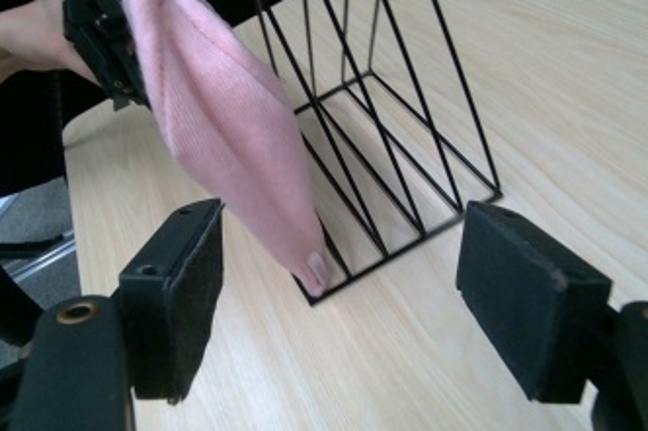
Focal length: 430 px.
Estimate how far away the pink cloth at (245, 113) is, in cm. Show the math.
True span: about 6.2 cm
Edges: (187, 168), (278, 83)
Span in the image = sqrt((278 - 187)^2 + (168 - 83)^2) = 125 px
Distance from the camera = focal length * true span / span in the image = 430 * 6.2 / 125 = 21.3 cm
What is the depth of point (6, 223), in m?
1.512
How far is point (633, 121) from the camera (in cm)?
30.5
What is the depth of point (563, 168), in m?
0.301
